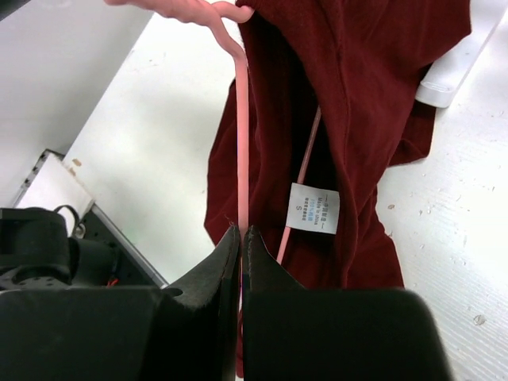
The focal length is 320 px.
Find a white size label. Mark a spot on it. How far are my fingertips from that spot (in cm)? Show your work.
Where the fingertips would meet: at (244, 233), depth ≈ 14.9 cm
White size label: at (313, 212), depth ≈ 19.9 cm
Ahead = object depth − fingertip depth = 19.9 − 14.9 = 5.0 cm
Right of the fingertips ≈ 4.2 cm
Down from the fingertips ≈ -0.7 cm
Distance = √(ahead² + right² + down²) = √(5.0² + 4.2² + (-0.7)²) = 6.6 cm
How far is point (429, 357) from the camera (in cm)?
2.9
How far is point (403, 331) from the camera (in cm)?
3.0
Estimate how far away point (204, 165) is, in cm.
41.0
